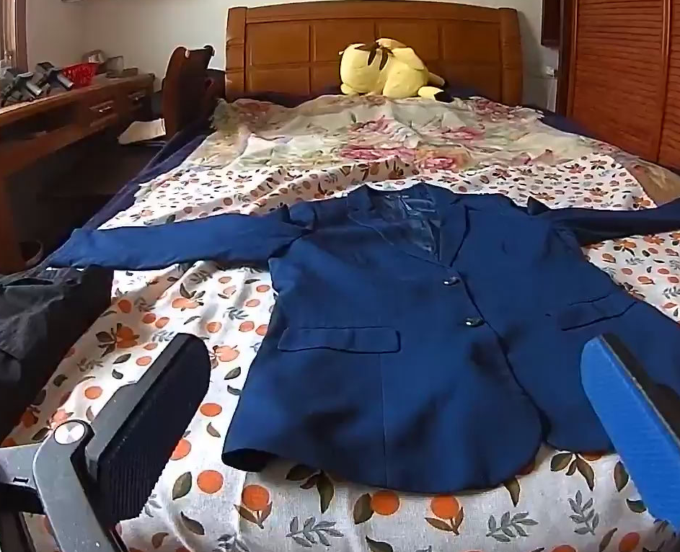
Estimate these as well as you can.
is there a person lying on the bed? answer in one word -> no
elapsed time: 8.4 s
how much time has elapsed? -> 8.4 s have elapsed.
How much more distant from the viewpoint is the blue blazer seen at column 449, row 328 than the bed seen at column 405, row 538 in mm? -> 200 mm.
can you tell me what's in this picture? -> a blue blazer is laid out on a bed with patterned covers, with a yellow plush toy by the wooden headboard and two gripper jaws in the foreground.
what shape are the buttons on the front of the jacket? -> the buttons are round.
